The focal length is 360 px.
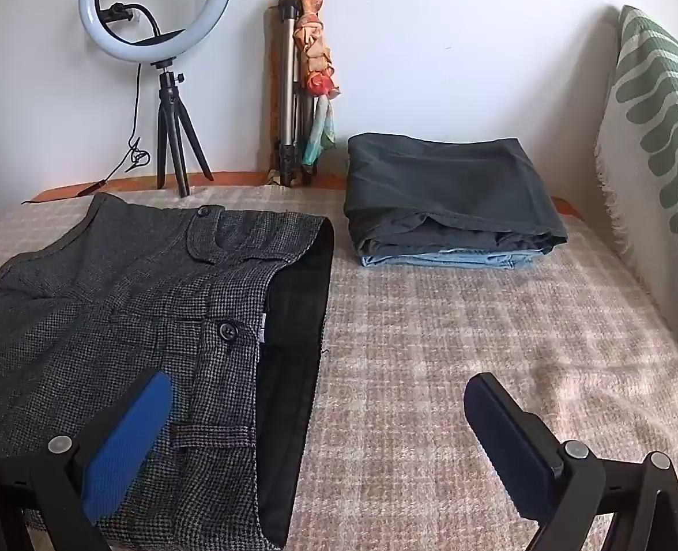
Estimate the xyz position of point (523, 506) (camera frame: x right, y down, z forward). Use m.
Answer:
(0.047, 0.057, 0.066)

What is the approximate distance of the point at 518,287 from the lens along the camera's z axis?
14.04 inches

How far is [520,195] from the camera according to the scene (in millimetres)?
362

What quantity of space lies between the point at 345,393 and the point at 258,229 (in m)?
0.221

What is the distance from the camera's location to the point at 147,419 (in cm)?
8.5

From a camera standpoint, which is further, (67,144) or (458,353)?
(67,144)

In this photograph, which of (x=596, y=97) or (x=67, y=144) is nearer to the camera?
(x=596, y=97)

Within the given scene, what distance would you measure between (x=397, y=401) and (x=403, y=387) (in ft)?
0.047

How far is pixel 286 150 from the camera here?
0.495 metres

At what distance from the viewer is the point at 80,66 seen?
0.469 m

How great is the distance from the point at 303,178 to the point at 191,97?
0.841 ft

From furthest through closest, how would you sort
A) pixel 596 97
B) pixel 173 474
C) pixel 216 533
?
pixel 596 97
pixel 173 474
pixel 216 533

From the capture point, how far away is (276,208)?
48.4 cm

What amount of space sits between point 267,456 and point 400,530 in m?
0.096

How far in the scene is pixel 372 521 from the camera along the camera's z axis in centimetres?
17.6

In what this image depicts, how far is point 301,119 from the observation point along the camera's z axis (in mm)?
493

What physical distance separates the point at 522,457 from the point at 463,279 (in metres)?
0.311

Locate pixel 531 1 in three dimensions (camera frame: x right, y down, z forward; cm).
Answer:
(32.7, -44.2, 38.6)

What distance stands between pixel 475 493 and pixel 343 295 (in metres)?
0.215

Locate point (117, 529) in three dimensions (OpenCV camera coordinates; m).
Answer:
(-0.124, 0.149, 0.135)

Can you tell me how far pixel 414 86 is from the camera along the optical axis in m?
0.506

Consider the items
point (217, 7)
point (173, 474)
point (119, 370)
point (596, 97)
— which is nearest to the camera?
point (173, 474)

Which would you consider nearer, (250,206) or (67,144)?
(250,206)
